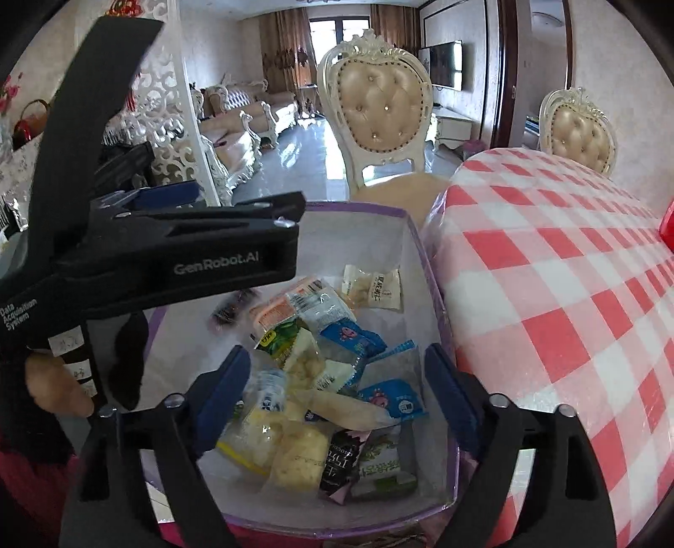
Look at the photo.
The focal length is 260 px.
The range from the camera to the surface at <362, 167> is 93.2 centimetres.
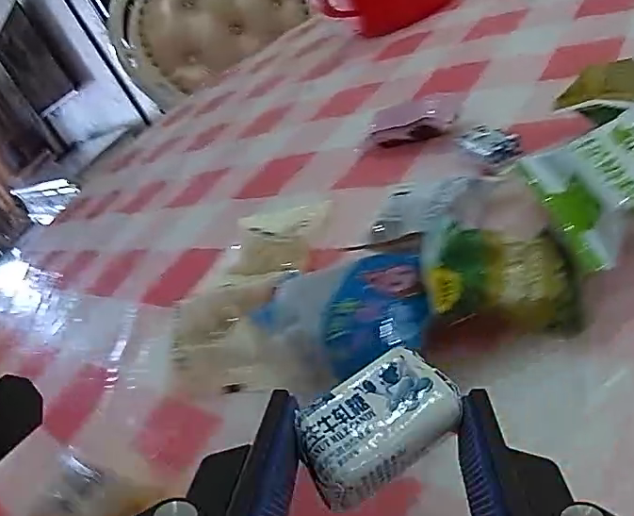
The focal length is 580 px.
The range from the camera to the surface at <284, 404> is 11.6 centimetres.
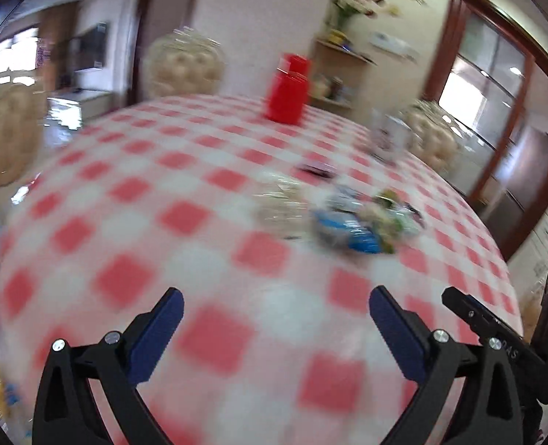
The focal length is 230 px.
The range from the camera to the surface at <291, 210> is 29.7 centimetres.
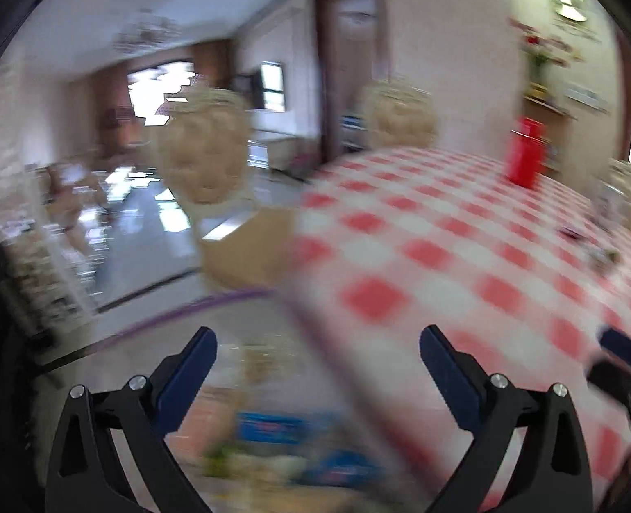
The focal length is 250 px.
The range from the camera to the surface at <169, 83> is 333.6 centimetres.
